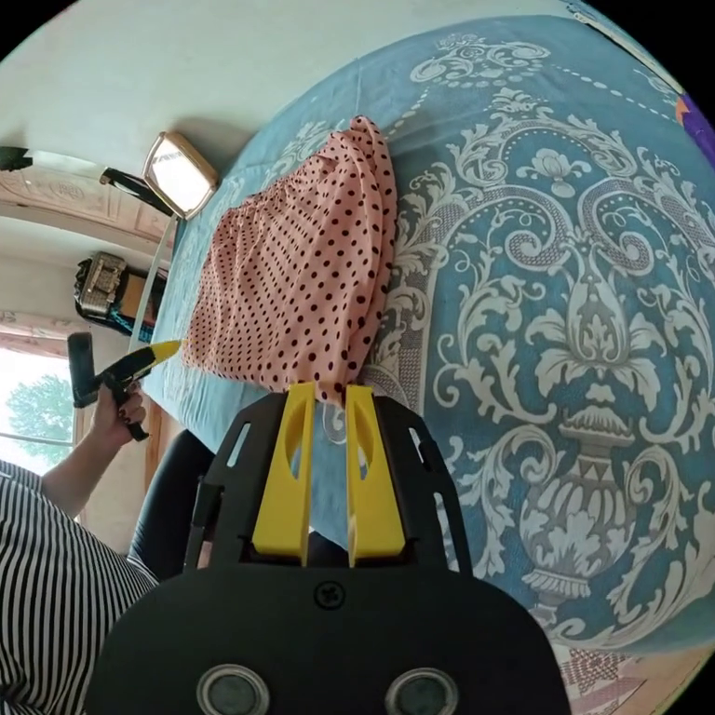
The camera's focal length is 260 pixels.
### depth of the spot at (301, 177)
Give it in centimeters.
That's 43.5 cm.

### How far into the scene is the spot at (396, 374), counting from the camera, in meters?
I'd estimate 0.244 m.

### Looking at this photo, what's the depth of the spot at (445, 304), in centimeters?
Close to 23.0 cm.

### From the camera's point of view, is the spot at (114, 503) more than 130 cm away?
yes

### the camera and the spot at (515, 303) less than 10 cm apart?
no

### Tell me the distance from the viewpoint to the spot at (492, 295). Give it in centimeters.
Close to 20.6 cm.

